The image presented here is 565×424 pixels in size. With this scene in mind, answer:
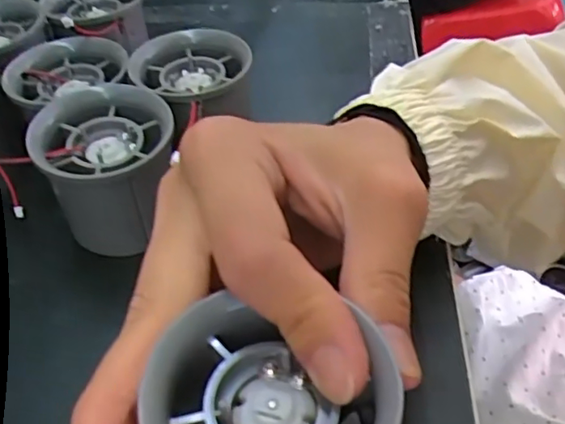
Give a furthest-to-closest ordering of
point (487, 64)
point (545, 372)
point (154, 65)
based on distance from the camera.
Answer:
point (545, 372) > point (154, 65) > point (487, 64)

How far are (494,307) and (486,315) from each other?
20 mm

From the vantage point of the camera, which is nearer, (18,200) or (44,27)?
(18,200)

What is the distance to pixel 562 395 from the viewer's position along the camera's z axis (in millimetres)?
388

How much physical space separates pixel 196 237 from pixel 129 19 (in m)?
0.210

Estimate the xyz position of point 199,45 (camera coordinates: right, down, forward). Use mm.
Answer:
(-41, -82, 293)

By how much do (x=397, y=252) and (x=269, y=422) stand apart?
0.175 feet

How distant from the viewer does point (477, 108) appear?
0.222m

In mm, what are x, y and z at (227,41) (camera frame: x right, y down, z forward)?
(-27, -83, 290)

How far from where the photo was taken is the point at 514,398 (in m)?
0.382

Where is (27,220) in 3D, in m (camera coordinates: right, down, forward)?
(-0.112, 0.004, 0.259)

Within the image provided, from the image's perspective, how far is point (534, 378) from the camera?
39.3cm

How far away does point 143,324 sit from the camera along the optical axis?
0.145 m

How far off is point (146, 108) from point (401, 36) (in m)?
0.198

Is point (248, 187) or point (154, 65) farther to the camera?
point (154, 65)

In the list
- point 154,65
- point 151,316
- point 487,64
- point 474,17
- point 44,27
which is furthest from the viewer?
point 474,17

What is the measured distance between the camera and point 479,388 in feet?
1.334

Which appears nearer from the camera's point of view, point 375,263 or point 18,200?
point 375,263

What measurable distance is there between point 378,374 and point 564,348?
34.2 cm

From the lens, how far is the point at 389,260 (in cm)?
15.3

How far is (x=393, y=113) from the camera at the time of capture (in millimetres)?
211

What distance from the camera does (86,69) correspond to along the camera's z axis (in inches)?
11.35

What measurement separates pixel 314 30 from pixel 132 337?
29.7 cm
